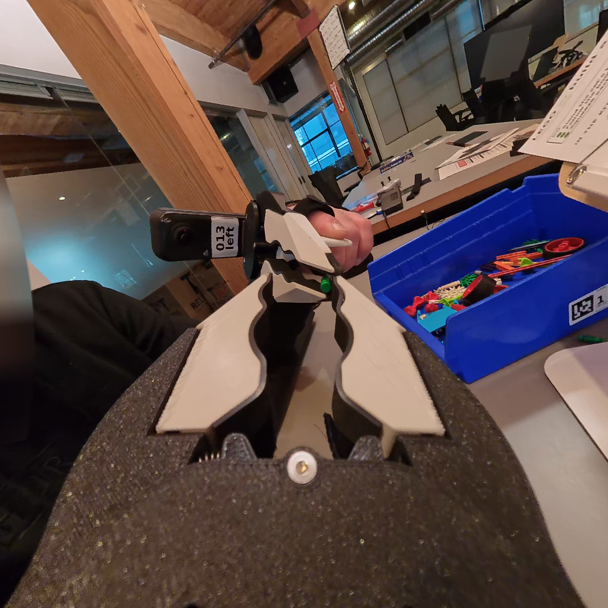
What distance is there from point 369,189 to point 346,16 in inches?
204.42

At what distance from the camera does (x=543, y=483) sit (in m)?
0.189

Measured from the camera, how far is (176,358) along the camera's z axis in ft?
0.265

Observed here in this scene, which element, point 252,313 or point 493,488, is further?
point 252,313

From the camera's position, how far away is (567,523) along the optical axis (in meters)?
0.168

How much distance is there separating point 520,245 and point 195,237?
49.3 centimetres

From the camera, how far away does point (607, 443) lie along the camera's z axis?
0.187m

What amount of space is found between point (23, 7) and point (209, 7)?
97.46 inches

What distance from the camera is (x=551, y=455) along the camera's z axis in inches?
7.84

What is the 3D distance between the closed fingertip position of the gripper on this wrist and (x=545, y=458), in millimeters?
237

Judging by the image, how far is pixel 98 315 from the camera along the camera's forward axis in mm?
379

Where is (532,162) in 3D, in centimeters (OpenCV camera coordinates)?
(52.5, -32.5, 58.6)

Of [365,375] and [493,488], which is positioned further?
[365,375]

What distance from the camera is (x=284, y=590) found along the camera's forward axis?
3.8 centimetres

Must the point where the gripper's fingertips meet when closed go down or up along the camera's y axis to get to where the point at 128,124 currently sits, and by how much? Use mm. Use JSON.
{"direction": "up", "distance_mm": 467}

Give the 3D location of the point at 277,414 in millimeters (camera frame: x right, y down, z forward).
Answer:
(-38, 160, 371)

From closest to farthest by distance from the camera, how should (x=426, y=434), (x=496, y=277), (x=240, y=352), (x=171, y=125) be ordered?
(x=426, y=434) → (x=240, y=352) → (x=496, y=277) → (x=171, y=125)

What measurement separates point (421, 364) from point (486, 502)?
0.036 metres

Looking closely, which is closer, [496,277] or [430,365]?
[430,365]

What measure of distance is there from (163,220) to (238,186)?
27.12 inches

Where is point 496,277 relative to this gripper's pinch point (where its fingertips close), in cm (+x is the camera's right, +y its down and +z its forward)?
(28.8, -2.5, 23.0)

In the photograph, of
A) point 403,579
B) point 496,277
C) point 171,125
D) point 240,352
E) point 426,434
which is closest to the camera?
point 403,579

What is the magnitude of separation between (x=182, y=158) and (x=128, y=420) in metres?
0.816

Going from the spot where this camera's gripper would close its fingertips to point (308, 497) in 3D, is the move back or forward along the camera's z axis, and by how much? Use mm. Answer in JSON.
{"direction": "back", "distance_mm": 105}

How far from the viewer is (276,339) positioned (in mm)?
432

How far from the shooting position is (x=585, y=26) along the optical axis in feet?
13.182

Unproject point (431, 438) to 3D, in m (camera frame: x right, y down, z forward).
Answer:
(0.030, 0.032, 0.061)
